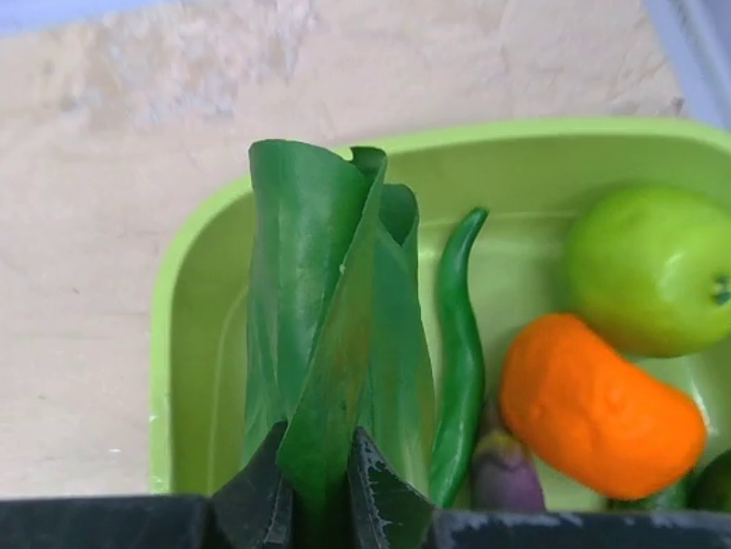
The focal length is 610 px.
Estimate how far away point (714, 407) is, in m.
0.276
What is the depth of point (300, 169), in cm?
14.0
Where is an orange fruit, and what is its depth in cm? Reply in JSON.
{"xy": [613, 427], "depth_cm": 23.7}
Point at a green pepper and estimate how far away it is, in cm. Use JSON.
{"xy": [456, 315], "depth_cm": 29.4}
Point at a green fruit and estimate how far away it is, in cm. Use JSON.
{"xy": [662, 268], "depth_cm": 24.4}
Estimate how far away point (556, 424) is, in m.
0.245
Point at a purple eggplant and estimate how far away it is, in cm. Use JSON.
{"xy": [507, 486], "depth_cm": 25.0}
